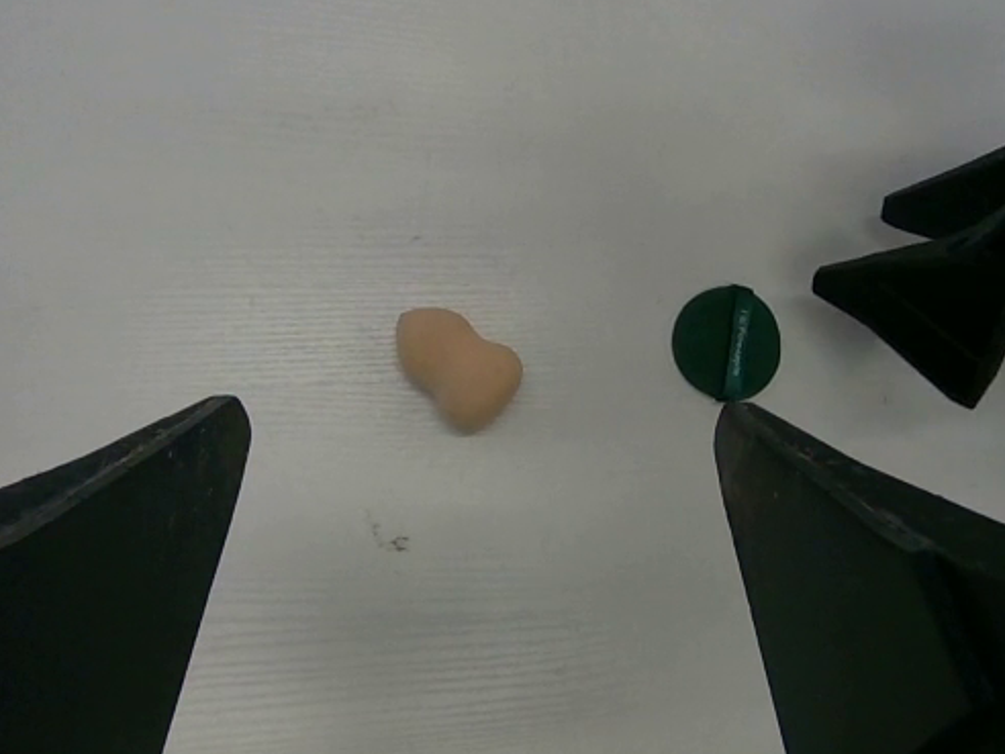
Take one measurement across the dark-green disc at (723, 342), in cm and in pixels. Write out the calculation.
True span ~ 4.9 cm
Opposite edges: (673, 342), (779, 342)
Span in pixels = 779 - 673 = 106 px
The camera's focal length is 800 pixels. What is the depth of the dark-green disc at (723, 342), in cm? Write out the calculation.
Distance = focal length * true span / span in pixels = 800 * 4.9 / 106 = 37.0 cm
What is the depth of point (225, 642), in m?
0.31
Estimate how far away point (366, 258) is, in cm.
34.5
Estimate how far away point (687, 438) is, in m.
0.35
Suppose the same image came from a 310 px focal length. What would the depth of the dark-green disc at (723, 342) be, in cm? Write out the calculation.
Distance = focal length * true span / span in pixels = 310 * 4.9 / 106 = 14.3 cm
